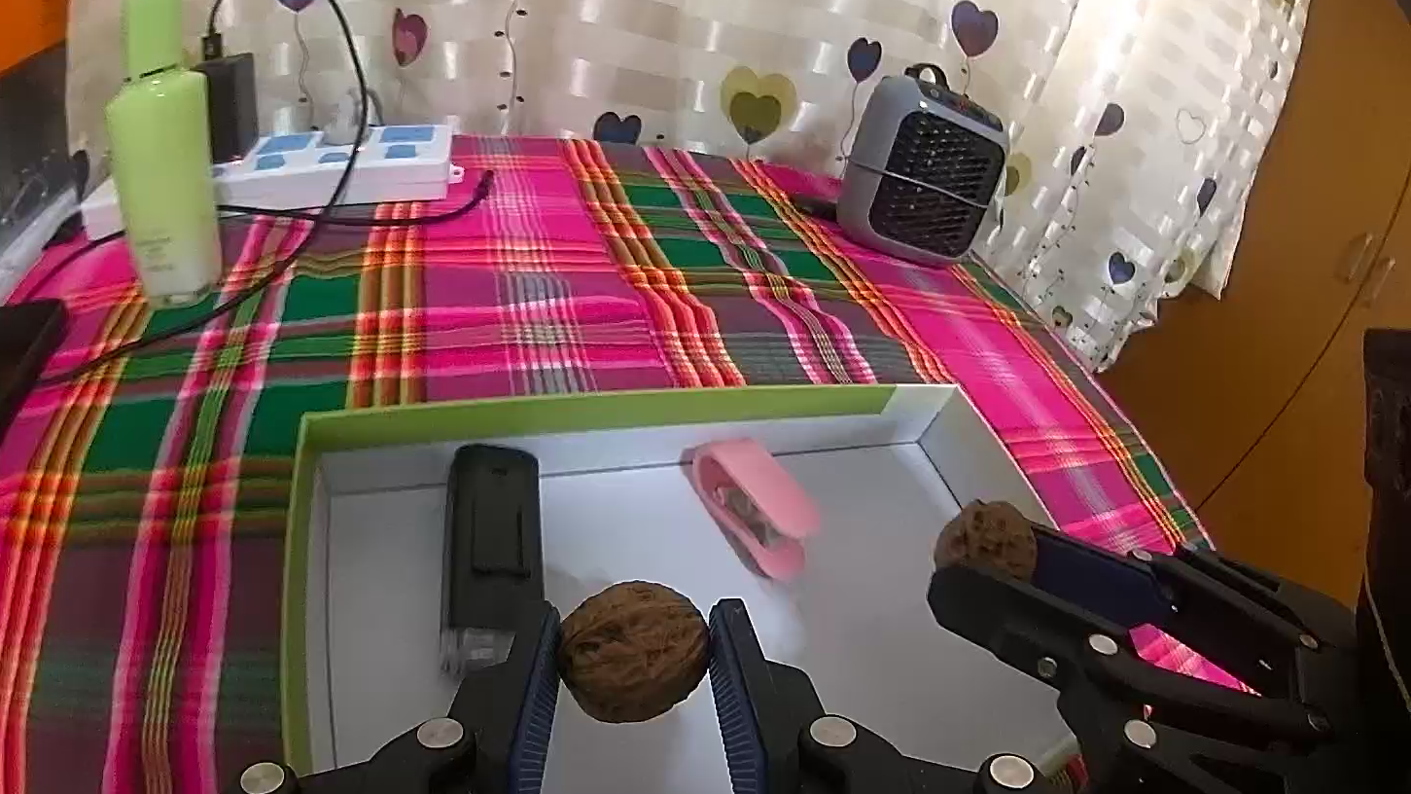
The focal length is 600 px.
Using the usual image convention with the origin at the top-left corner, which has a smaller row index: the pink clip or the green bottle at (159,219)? the green bottle
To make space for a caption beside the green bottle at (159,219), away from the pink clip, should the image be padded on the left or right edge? left
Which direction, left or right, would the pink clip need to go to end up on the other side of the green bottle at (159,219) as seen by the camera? left
